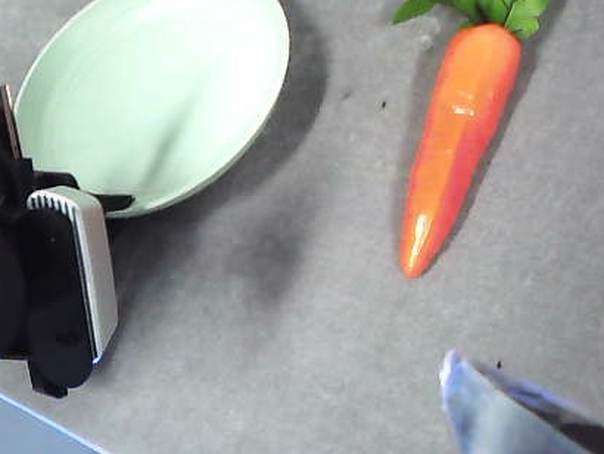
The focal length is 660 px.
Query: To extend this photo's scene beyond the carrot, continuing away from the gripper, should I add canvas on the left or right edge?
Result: Right
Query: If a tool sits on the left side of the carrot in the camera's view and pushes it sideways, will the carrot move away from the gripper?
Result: Yes
